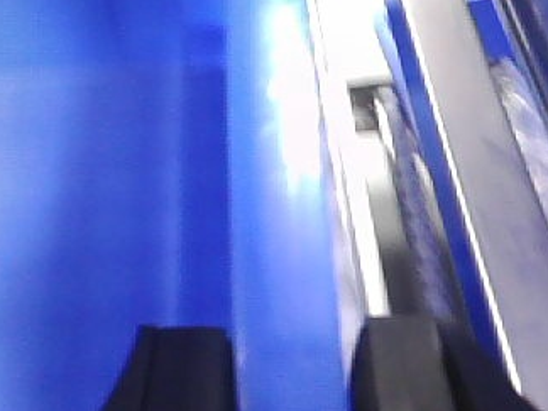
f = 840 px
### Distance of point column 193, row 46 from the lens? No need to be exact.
The camera is 35 centimetres from point column 193, row 46.

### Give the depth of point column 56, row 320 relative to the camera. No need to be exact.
Maybe 29 centimetres.

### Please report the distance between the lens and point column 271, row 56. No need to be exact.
Approximately 17 centimetres.

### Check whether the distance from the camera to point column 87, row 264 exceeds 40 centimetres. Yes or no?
No

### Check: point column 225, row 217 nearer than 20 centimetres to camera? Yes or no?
No

